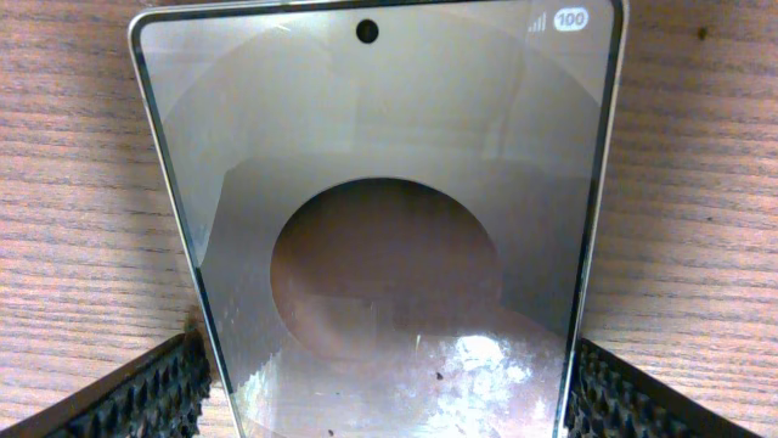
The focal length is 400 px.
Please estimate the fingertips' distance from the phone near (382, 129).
approximately 6 centimetres
